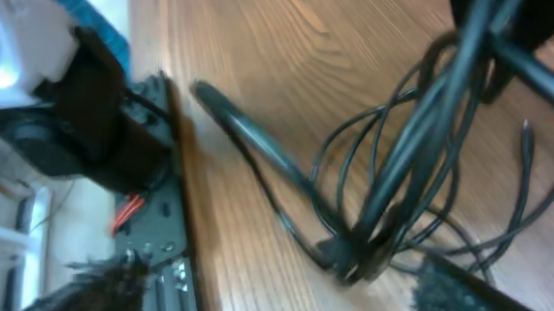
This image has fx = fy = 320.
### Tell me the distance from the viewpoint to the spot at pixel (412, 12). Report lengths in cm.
33.7 centimetres.

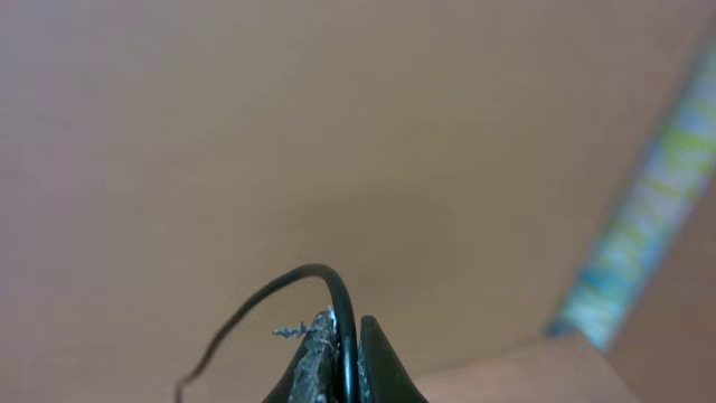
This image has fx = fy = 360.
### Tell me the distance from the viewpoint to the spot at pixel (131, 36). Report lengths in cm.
21.2 centimetres.

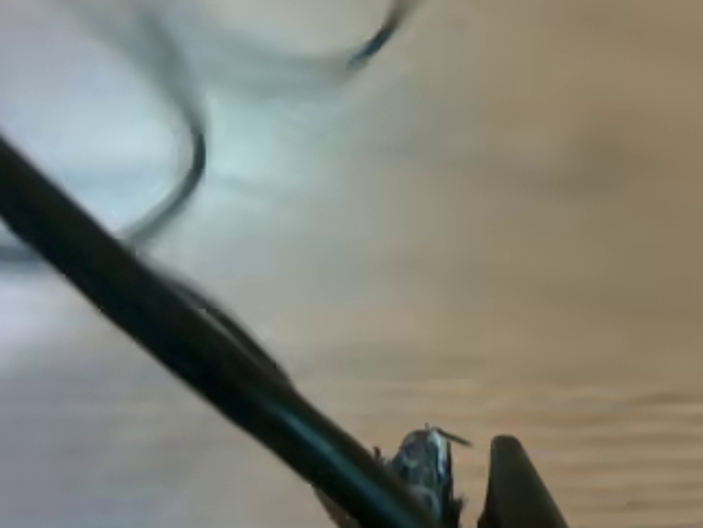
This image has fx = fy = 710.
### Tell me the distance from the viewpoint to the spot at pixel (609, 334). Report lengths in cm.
32.0 centimetres.

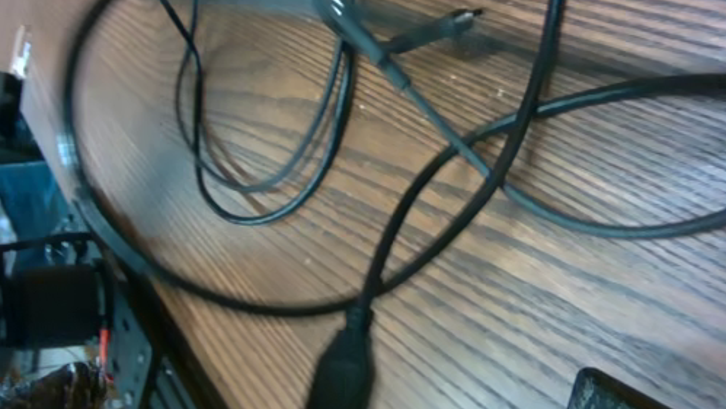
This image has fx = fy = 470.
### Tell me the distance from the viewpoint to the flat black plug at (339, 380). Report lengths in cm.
22.5 centimetres.

